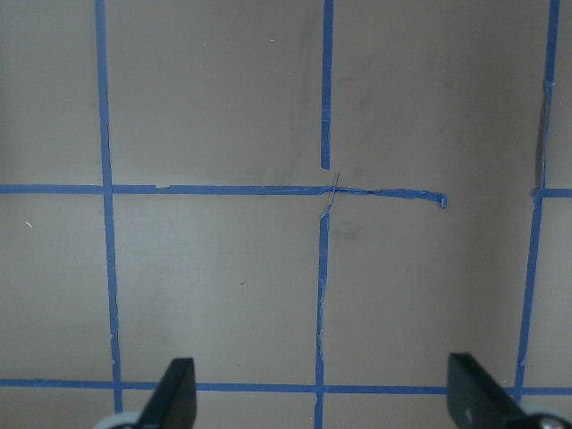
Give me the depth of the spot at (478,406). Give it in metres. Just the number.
0.122
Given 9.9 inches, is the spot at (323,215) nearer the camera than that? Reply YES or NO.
NO
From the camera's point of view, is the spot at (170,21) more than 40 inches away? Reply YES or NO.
NO
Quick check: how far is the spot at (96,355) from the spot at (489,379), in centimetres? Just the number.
48.0
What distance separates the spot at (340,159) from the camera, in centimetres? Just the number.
45.3
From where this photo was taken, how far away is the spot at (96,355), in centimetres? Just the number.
49.2
